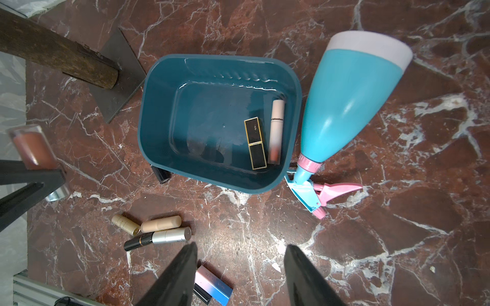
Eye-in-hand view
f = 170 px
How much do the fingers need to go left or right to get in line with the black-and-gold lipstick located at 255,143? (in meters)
For the black-and-gold lipstick located at 255,143: 0.023 meters to the right.
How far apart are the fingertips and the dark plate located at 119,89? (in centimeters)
approx 43.2 centimeters
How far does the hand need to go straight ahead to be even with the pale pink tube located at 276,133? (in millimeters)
182 millimeters forward.
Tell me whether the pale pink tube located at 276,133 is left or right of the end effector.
Right, judging by the image.
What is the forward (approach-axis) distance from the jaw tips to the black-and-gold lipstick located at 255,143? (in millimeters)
181 millimeters.
